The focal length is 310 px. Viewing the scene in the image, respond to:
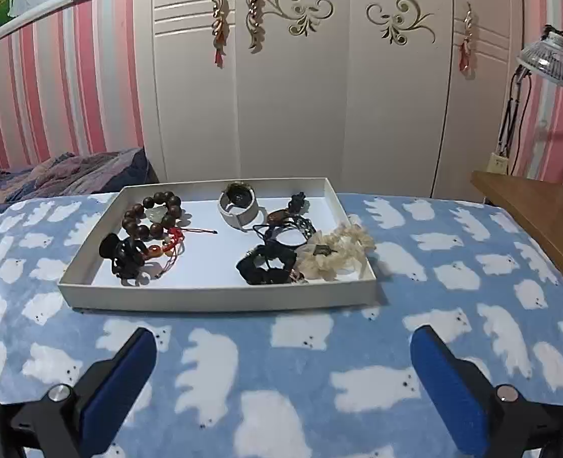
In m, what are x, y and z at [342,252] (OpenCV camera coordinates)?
(0.063, 0.024, 0.311)

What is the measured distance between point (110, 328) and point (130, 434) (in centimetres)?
11.7

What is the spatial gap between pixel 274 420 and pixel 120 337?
0.537 feet

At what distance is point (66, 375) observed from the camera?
0.686ft

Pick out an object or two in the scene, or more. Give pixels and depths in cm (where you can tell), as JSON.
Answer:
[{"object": "shallow white tray", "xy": [221, 297], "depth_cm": 27.5}, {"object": "dark wooden bead bracelet", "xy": [152, 217]}]

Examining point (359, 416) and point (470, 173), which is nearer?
point (359, 416)

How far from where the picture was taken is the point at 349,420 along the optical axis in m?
0.20

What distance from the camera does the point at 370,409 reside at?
0.20m

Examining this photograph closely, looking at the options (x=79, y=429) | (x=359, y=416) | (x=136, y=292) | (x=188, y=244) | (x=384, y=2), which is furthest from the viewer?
(x=384, y=2)

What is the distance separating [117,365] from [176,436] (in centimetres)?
15.3

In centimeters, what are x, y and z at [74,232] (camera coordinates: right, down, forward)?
(-31.7, 0.3, 40.0)

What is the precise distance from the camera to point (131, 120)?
1642 millimetres

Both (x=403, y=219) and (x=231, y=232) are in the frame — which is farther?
(x=403, y=219)

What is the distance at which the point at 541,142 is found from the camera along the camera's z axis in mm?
908

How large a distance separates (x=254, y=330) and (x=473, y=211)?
422mm

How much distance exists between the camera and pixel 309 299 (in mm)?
287

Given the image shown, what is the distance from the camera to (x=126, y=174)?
109.8cm

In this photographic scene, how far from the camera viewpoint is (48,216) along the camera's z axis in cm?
43.5
